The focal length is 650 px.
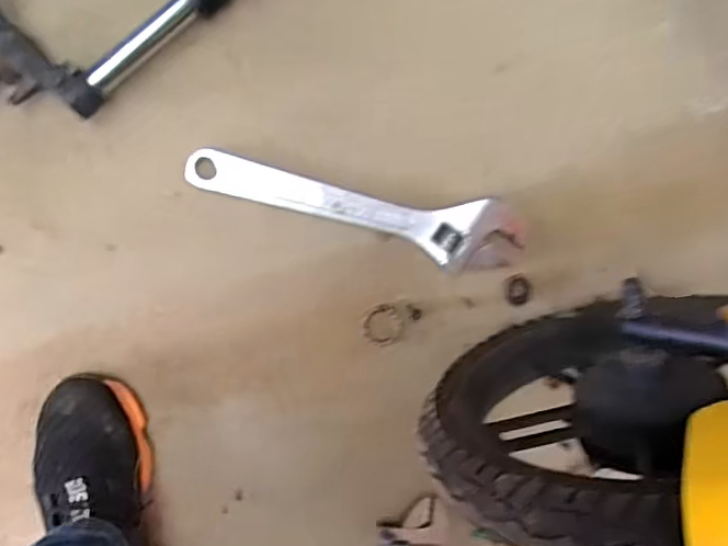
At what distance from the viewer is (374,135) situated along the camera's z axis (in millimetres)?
713

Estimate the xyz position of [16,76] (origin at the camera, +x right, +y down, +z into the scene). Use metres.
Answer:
(-0.324, -0.183, 0.606)

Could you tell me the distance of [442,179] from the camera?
73.3cm

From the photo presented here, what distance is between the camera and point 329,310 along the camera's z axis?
0.696m

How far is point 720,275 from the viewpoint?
0.683m

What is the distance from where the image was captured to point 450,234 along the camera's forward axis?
27.37 inches

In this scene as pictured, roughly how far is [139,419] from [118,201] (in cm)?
22.1

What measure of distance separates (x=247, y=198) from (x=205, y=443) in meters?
0.261

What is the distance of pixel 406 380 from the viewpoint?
2.333 feet

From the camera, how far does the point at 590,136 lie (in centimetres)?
72.0

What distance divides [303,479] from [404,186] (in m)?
0.342

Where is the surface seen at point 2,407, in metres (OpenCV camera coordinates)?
(-0.364, 0.135, 0.655)

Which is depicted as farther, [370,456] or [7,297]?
[370,456]

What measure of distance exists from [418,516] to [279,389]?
0.209 metres

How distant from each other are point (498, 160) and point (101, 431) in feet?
1.636

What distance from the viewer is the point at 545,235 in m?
0.748

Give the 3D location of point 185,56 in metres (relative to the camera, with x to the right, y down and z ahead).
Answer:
(-0.175, -0.213, 0.639)

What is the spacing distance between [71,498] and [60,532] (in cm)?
2.9

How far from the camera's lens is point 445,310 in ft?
2.339
